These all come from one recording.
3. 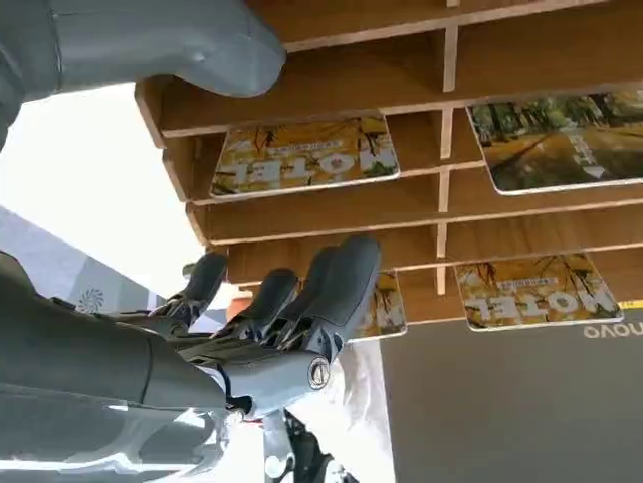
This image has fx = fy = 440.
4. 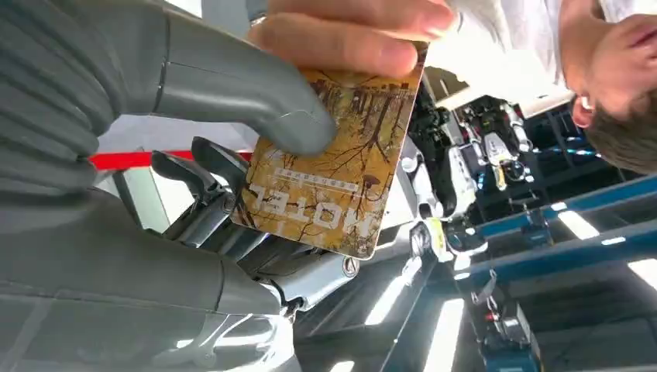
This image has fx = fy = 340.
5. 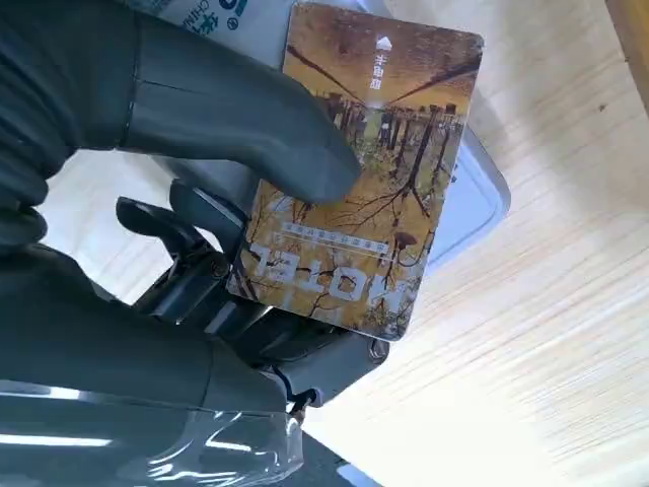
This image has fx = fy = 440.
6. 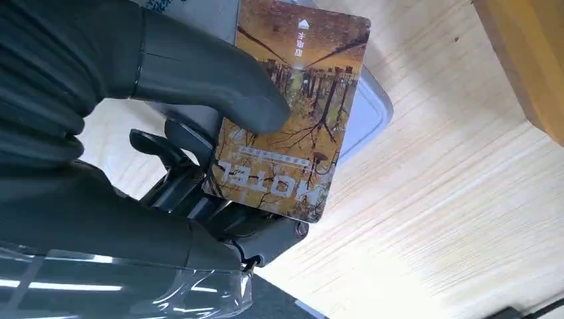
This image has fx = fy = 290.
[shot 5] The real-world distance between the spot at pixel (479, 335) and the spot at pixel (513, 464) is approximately 11.7 centimeters.
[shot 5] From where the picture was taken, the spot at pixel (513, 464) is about 28.2 centimeters away.
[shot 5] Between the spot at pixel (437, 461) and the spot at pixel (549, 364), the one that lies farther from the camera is the spot at pixel (437, 461).
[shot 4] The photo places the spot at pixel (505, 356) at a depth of 176.6 centimeters.
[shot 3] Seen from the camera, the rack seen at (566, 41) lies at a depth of 14.5 centimeters.
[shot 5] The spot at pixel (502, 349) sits 23.5 centimeters from the camera.
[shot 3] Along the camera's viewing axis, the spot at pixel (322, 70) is 14.9 centimeters out.
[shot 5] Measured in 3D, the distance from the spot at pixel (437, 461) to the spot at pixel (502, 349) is 10.1 centimeters.
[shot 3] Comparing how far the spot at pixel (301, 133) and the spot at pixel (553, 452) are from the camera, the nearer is the spot at pixel (301, 133).
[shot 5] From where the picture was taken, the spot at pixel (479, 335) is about 23.2 centimeters away.
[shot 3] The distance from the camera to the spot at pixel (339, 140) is 13.0 centimeters.
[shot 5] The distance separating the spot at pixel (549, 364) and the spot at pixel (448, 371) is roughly 5.6 centimeters.
